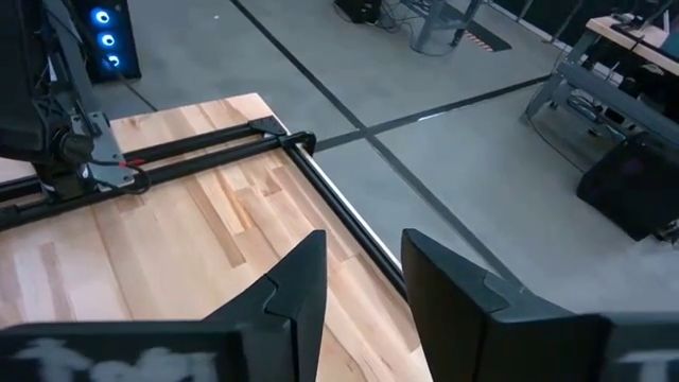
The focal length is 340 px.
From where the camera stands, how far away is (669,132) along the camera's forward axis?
1999 millimetres

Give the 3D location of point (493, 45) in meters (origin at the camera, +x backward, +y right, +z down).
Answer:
(-3.742, 1.701, -1.561)

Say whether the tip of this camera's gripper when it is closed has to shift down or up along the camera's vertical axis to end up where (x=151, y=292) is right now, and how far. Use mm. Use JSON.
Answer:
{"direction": "down", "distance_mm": 124}

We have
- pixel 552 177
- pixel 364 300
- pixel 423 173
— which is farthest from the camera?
pixel 552 177

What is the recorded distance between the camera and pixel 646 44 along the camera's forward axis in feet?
6.432

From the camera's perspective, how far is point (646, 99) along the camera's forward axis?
223.8 centimetres

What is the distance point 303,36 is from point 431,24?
1.118 m

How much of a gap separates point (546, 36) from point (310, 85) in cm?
328.2

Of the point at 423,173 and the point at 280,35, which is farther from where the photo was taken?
the point at 280,35

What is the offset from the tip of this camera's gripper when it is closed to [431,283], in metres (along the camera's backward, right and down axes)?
(0.028, 0.012, 0.004)

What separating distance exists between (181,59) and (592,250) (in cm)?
276.8

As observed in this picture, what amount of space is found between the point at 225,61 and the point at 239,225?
2.085m

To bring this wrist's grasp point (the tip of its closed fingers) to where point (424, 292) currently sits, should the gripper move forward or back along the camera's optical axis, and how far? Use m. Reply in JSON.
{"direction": "back", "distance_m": 0.023}

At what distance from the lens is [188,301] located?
1.561 feet

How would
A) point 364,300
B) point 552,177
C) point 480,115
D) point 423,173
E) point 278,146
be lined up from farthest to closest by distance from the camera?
point 480,115 → point 552,177 → point 423,173 → point 278,146 → point 364,300

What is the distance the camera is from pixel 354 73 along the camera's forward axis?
2.648 metres

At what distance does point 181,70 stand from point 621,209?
287.3 cm

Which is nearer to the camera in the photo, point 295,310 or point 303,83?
point 295,310

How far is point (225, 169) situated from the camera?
64.6cm

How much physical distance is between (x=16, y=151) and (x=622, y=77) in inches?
122.26

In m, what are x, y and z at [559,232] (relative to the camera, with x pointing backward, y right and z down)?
(-2.014, 1.303, 0.262)

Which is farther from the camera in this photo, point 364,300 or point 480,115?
point 480,115

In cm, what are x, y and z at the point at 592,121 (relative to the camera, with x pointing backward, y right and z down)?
(-247.7, 184.5, -48.3)

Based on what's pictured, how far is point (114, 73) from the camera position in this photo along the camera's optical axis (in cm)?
189.2

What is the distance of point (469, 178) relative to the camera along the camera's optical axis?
2.140 m

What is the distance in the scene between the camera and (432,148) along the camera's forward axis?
2255 millimetres

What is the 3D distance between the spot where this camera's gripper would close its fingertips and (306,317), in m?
0.045
